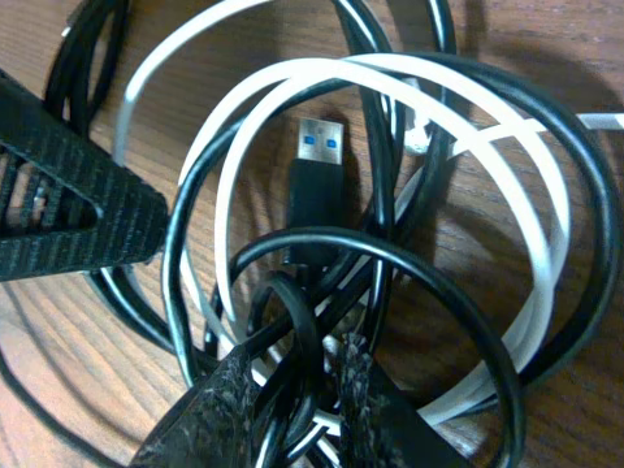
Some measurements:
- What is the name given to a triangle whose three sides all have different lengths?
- A triangle whose three sides all differ in length is called a scalene triangle.
- What's the camera depth reading for the point at (550, 421)?
- 91 mm
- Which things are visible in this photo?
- Black and white cables, a connector, black gripper parts, a wood-grain surface
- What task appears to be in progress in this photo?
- A gripper appears to be picking up or untangling a bundle of cables.
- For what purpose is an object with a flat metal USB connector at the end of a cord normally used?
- Transferring data or supplying power
